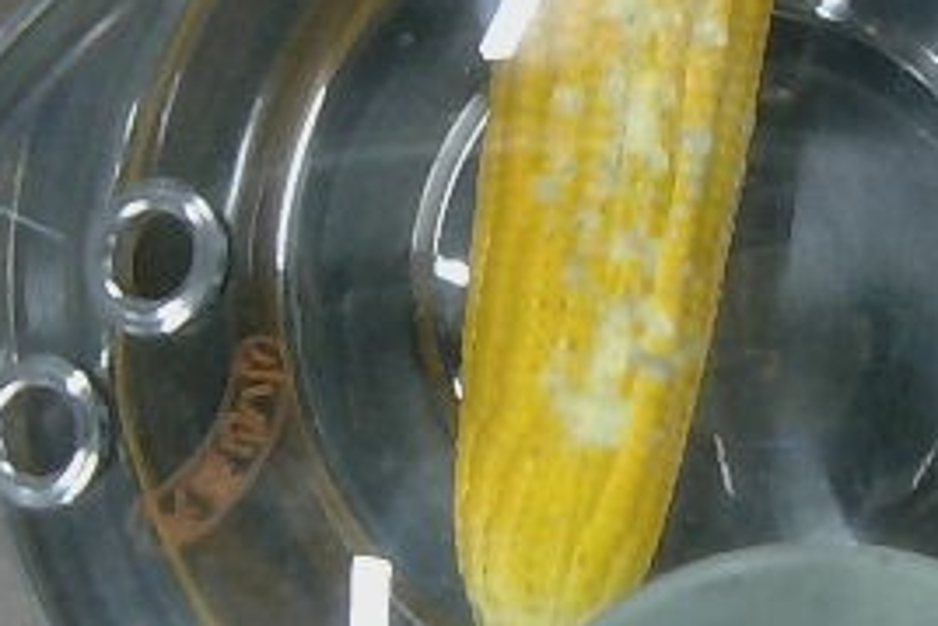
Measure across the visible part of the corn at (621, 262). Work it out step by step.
Actual span ≈ 4.6 cm
Edge pixels: (474, 238), (719, 278)
Span in the image = √((719 - 474)² + (278 - 238)²) = 248 px
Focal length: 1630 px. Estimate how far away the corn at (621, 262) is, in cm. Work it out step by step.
Depth = focal length · actual span / span in the image = 1630 · 4.6 / 248 = 30.2 cm
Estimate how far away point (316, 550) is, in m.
0.309
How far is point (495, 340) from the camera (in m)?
0.296
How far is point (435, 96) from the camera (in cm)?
29.5
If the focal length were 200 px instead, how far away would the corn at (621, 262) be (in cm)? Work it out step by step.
Depth = focal length · actual span / span in the image = 200 · 4.6 / 248 = 3.7 cm
